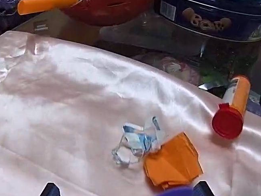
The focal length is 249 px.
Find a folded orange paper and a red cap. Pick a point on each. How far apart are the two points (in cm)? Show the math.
Folded orange paper: pixel (172, 164), depth ~ 20.2 cm
Red cap: pixel (230, 116), depth ~ 21.6 cm
Offset across the image ~ 7.1 cm
Depth offset = 21.6 - 20.2 = 1.4 cm
Distance = sqrt(offset across the image**2 + depth offset**2) = sqrt(7.1**2 + 1.4**2) = 7.2 cm
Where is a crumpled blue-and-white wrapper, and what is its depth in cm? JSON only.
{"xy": [137, 141], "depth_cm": 23.4}
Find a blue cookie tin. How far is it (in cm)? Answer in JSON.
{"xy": [216, 12], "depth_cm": 36.9}
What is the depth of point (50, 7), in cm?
31.1
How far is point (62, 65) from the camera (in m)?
0.301
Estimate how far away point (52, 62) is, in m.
0.306
